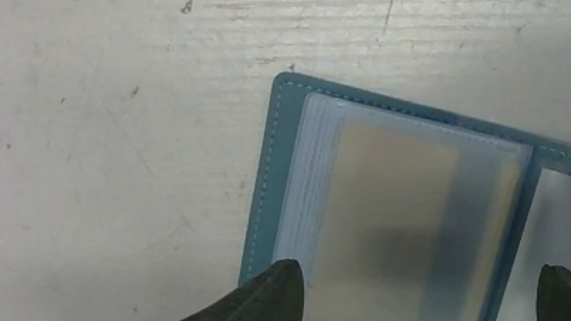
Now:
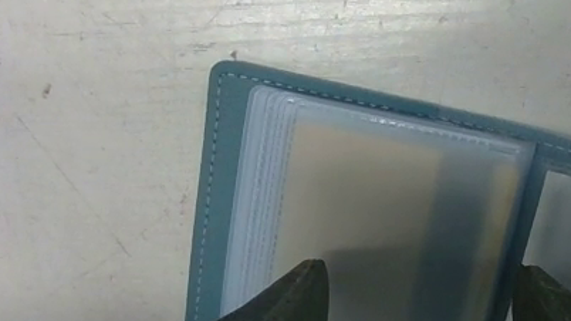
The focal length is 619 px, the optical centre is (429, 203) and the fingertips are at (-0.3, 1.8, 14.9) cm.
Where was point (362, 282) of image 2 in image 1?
[390, 255]
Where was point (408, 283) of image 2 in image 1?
[427, 257]
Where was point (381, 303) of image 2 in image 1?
[403, 274]
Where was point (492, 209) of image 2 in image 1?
[497, 197]
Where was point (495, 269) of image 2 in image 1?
[498, 247]
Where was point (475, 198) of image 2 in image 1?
[483, 188]
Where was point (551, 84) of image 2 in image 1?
[547, 99]
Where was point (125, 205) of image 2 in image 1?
[193, 188]
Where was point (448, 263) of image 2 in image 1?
[460, 241]
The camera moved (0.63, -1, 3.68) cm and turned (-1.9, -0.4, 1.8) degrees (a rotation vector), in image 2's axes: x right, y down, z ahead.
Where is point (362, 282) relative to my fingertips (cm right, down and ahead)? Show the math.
Match in image 1: (390, 255)
Lens distortion: small
With the camera's turn undone = (390, 255) rotated by (1.9, 0.4, -1.8) degrees = (396, 235)
Parallax in y = 235 - 282 = -47 px
Pixels from centre = 235 - 203 = 32 px
Depth = (focal length * move down - pixels from centre * move ahead) / parallax = (619 * (-1) - 32 * 3.68) / (-47) = (-619 - 117.76) / (-47) = -736.76 / (-47) = 15.7 cm
Right of the camera = (x - centre x) * depth / focal length = (362 - 429) * 15.7 / 619 = -1.7 cm
Down from the camera = (y - centre y) * depth / focal length = (282 - 203) * 15.7 / 619 = 2.0 cm
Offset = (right, down, depth) - fingertips = (-1.7, 2.0, 15.7) - (-0.3, 1.8, 14.9) = (-1.4, 0.2, 0.8) cm
Between the fingers? yes
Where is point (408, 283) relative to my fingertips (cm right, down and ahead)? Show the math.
Match in image 1: (427, 257)
Lens distortion: small
With the camera's turn undone = (427, 257) rotated by (1.9, 0.4, -1.8) degrees = (433, 236)
Parallax in y = 236 - 283 = -47 px
Pixels from centre = 236 - 203 = 33 px
Depth = (focal length * move down - pixels from centre * move ahead) / parallax = (619 * (-1) - 33 * 3.68) / (-47) = (-619 - 121.44) / (-47) = -740.44 / (-47) = 15.8 cm
Right of the camera = (x - centre x) * depth / focal length = (408 - 429) * 15.8 / 619 = -0.5 cm
Down from the camera = (y - centre y) * depth / focal length = (283 - 203) * 15.8 / 619 = 2.0 cm
Offset = (right, down, depth) - fingertips = (-0.5, 2.0, 15.8) - (-0.3, 1.8, 14.9) = (-0.2, 0.2, 0.9) cm
Between the fingers? yes
